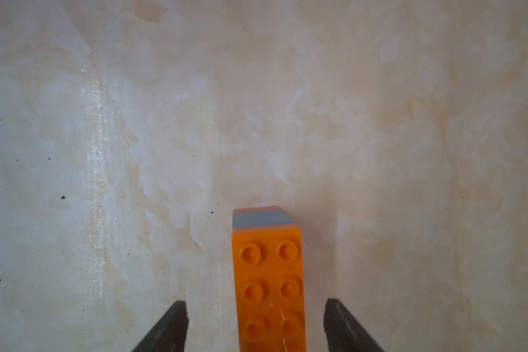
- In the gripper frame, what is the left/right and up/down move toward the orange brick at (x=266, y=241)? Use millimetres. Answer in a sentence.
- The sideways and vertical offset from the gripper's axis to the orange brick at (x=266, y=241) is 5 millimetres right and 24 millimetres up.
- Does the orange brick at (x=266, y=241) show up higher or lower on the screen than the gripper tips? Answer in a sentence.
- The orange brick at (x=266, y=241) is higher in the photo.
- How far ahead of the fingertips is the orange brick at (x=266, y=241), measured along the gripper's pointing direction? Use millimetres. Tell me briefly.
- 16 millimetres from the fingertips.
